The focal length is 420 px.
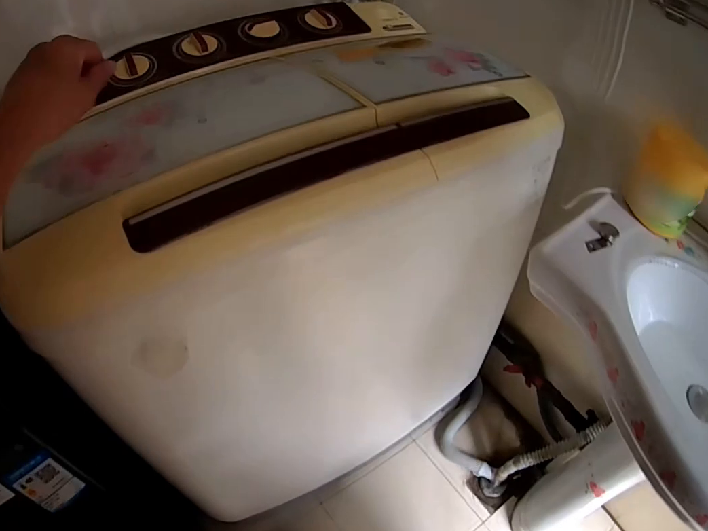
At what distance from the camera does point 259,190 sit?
0.362 m

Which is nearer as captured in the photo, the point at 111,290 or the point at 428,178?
the point at 111,290

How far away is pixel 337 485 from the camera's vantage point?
37.39 inches

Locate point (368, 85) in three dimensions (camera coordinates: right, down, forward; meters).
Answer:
(0.026, -0.227, 0.494)

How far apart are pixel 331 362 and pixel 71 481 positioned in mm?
358

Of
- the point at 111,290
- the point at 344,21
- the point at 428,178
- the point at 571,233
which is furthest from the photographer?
the point at 344,21

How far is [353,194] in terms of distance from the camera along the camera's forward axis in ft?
1.281

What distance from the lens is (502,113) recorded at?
0.504 meters

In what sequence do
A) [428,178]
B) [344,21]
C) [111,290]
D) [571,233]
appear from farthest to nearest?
[344,21] → [571,233] → [428,178] → [111,290]

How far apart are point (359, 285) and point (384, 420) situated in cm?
40.1

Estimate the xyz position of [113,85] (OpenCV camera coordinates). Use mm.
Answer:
(-336, -280, 501)

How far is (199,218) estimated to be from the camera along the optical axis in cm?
33.5

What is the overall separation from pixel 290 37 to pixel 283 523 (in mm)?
1065

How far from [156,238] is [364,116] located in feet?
0.840

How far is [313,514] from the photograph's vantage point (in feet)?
2.958

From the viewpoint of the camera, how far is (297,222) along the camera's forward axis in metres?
0.373

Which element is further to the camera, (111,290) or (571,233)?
(571,233)

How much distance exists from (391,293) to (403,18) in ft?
1.960

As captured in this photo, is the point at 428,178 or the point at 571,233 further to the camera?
the point at 571,233

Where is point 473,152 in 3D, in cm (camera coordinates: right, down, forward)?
(13.8, -13.0, 45.2)

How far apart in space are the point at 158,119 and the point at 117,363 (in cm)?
27.9

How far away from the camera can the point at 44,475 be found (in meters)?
0.318

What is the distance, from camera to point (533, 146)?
20.79 inches
